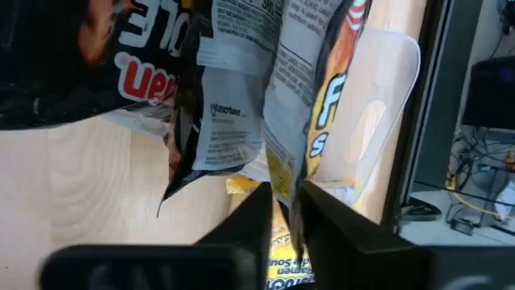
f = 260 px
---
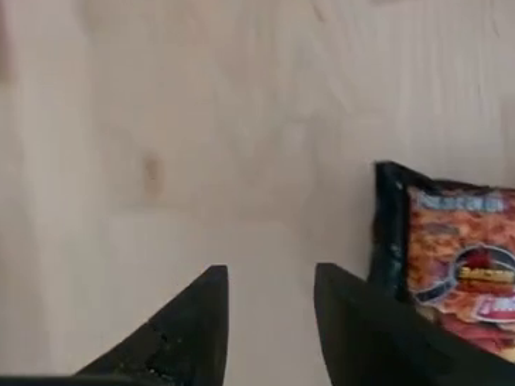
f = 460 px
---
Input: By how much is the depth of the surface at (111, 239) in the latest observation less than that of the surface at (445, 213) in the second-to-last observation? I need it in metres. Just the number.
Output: 1.814
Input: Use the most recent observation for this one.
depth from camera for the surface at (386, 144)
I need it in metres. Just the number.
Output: 0.204
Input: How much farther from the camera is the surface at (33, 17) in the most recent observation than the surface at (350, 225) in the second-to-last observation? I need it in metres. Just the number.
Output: 0.162
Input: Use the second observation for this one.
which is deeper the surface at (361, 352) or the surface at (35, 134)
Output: surface at (35, 134)
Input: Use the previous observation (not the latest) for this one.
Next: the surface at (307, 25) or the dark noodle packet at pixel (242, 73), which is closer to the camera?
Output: surface at (307, 25)
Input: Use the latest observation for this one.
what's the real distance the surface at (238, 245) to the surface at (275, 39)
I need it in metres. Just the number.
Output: 0.096
